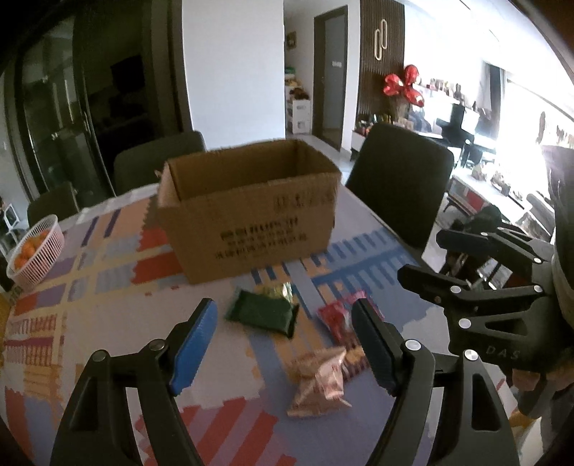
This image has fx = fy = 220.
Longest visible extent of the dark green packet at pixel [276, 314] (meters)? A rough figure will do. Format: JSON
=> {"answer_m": 0.08}
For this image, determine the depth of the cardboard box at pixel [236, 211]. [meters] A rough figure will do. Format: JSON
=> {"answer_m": 0.25}
